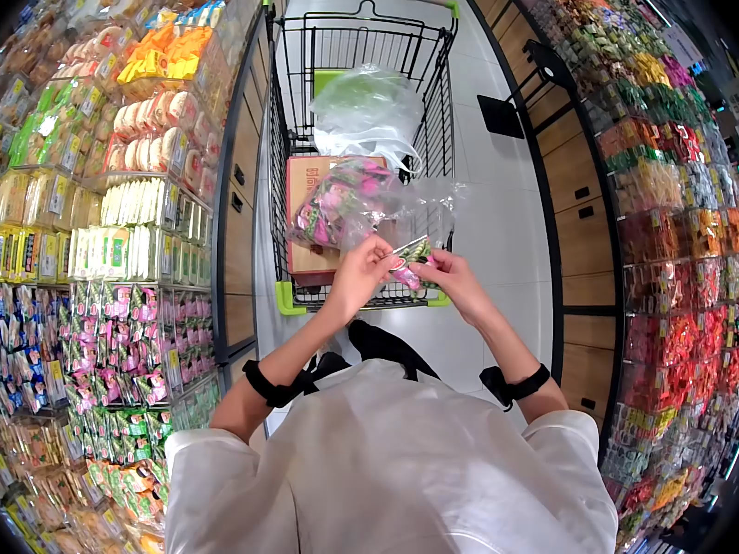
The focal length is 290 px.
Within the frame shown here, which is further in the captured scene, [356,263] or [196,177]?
[196,177]

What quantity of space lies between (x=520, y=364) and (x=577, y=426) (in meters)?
0.118

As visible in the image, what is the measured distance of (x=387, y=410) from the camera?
0.290 metres

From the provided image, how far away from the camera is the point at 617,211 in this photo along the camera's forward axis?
1093mm

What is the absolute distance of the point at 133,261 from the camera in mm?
412

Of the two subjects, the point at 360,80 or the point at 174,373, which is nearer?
the point at 174,373

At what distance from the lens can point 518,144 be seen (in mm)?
1790

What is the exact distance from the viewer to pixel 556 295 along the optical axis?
1.661 meters

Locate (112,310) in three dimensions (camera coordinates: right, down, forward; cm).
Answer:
(-48.4, 6.3, 37.0)

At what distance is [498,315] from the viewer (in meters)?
0.332

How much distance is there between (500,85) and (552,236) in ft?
4.799

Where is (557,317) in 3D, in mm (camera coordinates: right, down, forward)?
(1263, 267, 1590)

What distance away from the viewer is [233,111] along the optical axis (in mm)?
803

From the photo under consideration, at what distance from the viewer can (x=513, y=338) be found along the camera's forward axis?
0.324m

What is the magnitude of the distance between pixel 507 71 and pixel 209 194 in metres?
2.673

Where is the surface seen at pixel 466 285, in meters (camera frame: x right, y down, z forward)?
(0.121, 0.011, 0.344)

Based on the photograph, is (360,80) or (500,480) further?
(360,80)

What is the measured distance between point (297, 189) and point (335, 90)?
0.357 m

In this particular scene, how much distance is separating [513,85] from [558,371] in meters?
2.389

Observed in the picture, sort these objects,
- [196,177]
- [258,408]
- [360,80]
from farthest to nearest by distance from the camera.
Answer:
[360,80] → [196,177] → [258,408]

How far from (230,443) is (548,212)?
2143 millimetres

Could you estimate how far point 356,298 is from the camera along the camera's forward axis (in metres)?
0.338

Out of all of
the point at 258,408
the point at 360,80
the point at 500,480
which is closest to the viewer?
the point at 500,480
